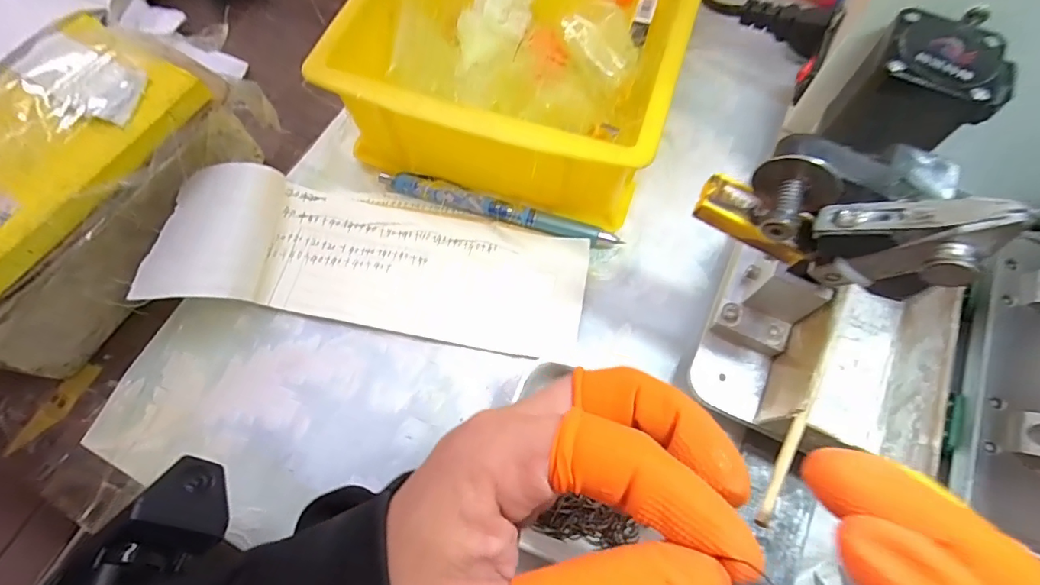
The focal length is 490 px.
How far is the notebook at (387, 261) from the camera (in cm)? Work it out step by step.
Edges: (161, 228), (584, 290)
Real size parallel to the image plane ≈ 22.6 cm
Apparent size = √((584 - 161)² + (290 - 228)²) = 428 px
Depth = focal length · real size / apparent size = 490 · 22.6 / 428 = 25.9 cm
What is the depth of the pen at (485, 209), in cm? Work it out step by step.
Edges: (379, 175), (622, 243)
Real size parallel to the image plane ≈ 14.7 cm
Apparent size = √((622 - 379)² + (243 - 175)²) = 252 px
Depth = focal length · real size / apparent size = 490 · 14.7 / 252 = 28.6 cm
